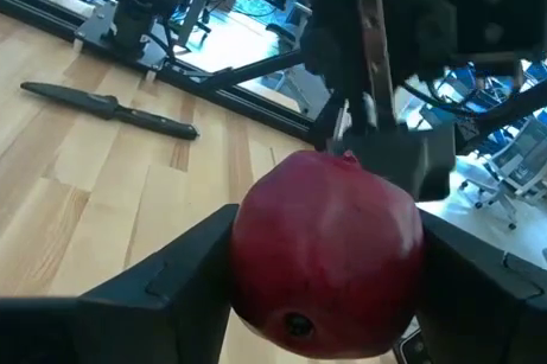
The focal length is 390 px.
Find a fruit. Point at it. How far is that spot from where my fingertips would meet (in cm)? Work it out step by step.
Where the fingertips would meet: pixel (324, 221), depth ≈ 11.0 cm
Fruit: pixel (326, 237), depth ≈ 7.7 cm
Ahead = object depth - fingertip depth = 7.7 - 11.0 = -3.3 cm
Right of the fingertips ≈ -0.2 cm
Down from the fingertips ≈ -0.2 cm
Straight-line distance = sqrt(ahead^2 + right^2 + down^2) = sqrt((-3.3)^2 + (-0.2)^2 + (-0.2)^2) = 3.3 cm
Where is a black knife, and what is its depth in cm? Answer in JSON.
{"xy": [100, 104], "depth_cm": 45.2}
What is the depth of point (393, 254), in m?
0.079
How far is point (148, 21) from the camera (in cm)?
57.0
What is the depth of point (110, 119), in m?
0.460
